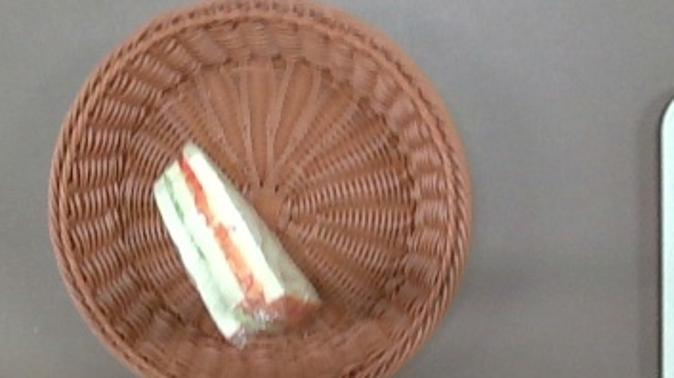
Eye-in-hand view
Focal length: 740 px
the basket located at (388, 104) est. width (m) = 0.291
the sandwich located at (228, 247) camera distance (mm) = 476
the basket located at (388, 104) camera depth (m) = 0.520
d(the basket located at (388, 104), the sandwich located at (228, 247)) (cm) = 15.4
